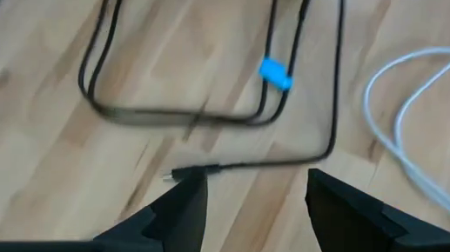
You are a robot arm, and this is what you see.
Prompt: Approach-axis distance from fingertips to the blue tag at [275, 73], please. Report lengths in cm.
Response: 14.9 cm forward.

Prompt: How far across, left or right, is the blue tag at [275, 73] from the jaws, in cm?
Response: It's 2.5 cm right.

